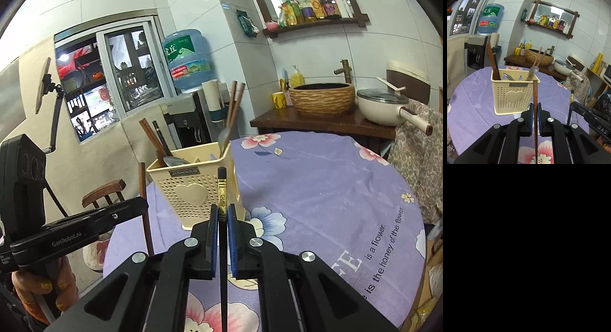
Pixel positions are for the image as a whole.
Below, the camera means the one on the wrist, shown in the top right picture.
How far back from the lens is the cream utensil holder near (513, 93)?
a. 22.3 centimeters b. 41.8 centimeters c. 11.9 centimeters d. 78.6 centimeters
a. 22.3 centimeters
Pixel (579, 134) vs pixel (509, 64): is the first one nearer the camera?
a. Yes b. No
a. Yes
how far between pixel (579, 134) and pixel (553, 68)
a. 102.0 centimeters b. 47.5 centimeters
a. 102.0 centimeters
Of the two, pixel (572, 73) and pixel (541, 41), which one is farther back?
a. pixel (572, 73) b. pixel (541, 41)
b. pixel (541, 41)
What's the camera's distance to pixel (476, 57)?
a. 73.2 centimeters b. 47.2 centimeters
a. 73.2 centimeters
